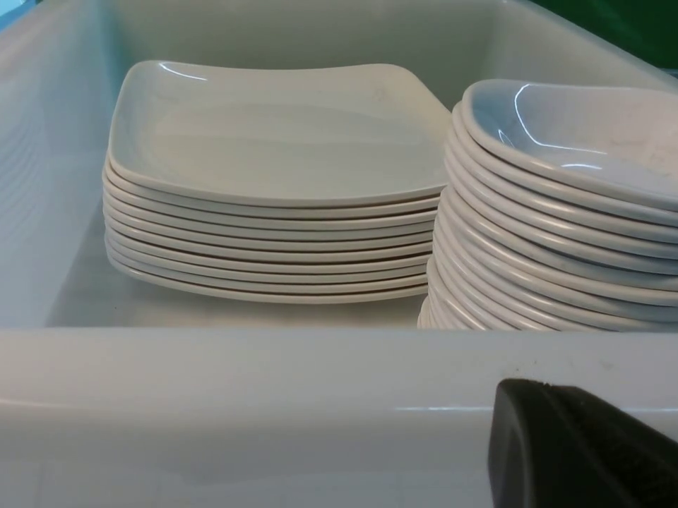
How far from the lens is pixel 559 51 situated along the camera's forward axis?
456mm

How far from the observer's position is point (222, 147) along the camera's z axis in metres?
0.46

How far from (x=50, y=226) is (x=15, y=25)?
0.419 feet

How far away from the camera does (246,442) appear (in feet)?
0.42

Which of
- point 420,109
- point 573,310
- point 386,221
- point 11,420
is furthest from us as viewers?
point 420,109

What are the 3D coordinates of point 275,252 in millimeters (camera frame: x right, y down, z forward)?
(-36, -1, 357)

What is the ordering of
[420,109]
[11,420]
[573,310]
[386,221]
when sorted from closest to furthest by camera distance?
[11,420] → [573,310] → [386,221] → [420,109]

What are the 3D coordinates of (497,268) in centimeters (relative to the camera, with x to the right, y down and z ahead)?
(6.1, 0.6, 25.2)

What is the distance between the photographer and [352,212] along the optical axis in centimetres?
35.2

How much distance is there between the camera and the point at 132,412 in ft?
0.41

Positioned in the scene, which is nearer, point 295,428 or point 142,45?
point 295,428

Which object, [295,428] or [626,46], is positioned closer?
[295,428]

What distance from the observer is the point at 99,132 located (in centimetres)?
48.8

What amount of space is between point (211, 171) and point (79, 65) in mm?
131

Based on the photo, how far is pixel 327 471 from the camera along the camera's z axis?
13.4cm

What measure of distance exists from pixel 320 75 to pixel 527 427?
476mm

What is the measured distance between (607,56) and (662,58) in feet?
0.87

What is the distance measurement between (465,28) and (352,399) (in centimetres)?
48.8

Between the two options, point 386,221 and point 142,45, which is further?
point 142,45

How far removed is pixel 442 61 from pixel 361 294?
28.2 cm

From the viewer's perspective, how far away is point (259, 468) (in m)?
0.13

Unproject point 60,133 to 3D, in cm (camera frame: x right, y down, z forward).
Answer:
(-18.0, -7.8, 40.7)

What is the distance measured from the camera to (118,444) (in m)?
0.13
